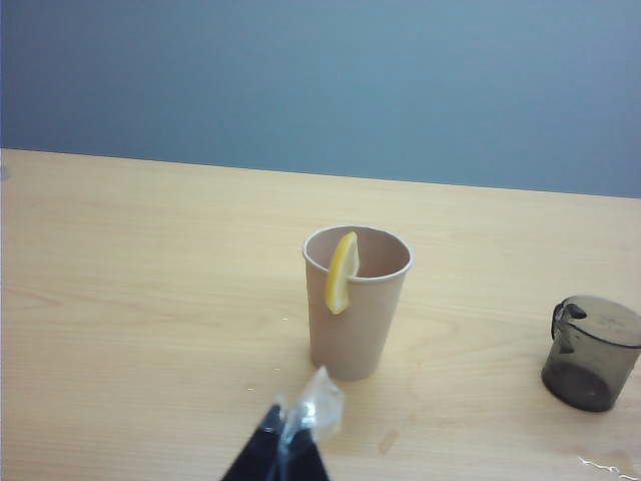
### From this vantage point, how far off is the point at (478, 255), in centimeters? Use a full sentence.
The distance between the lens and the point at (478, 255) is 51.8 centimeters.

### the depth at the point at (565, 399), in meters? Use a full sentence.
The depth of the point at (565, 399) is 0.322 meters.

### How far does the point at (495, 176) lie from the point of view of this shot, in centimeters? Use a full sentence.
The depth of the point at (495, 176) is 72.3 centimeters.

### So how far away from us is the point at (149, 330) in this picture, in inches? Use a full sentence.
The point at (149, 330) lies at roughly 14.2 inches from the camera.

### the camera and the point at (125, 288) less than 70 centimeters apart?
yes

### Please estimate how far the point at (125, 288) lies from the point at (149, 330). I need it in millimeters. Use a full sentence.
Measured in 3D, the distance from the point at (125, 288) to the point at (149, 330) is 69 millimeters.

